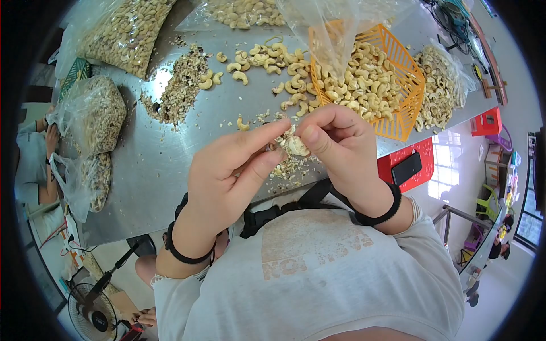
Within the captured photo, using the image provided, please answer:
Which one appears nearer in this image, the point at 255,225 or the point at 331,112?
the point at 331,112

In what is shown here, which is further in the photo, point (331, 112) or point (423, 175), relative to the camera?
point (423, 175)

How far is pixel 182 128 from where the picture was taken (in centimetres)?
27.9

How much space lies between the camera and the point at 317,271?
141mm

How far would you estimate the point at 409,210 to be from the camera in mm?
212

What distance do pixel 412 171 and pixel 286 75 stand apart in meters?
0.595

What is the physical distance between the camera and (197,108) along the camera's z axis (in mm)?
277

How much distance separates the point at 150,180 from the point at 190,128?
0.144 meters

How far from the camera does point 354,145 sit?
0.139 meters

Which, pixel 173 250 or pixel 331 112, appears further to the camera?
pixel 173 250

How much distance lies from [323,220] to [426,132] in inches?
13.66

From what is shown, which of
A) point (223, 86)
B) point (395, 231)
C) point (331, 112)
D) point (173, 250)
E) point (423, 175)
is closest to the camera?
point (331, 112)

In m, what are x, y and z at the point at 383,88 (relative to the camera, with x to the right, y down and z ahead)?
(0.196, -0.160, 0.266)

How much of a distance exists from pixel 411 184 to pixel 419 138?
37.4cm

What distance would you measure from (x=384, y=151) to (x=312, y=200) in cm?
18.2

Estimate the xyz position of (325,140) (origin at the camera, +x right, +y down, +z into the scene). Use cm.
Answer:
(3.4, -2.4, 13.3)

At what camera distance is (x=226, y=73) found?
271 millimetres

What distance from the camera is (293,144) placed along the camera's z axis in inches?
5.40

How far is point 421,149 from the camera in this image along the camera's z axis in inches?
21.92

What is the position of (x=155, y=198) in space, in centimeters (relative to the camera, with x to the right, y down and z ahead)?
(-26.3, 5.7, 29.4)

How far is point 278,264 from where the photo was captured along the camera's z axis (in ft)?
0.495

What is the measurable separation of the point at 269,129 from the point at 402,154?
2.058ft

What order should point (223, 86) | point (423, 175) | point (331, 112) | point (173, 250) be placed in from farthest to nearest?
point (423, 175) > point (223, 86) > point (173, 250) > point (331, 112)
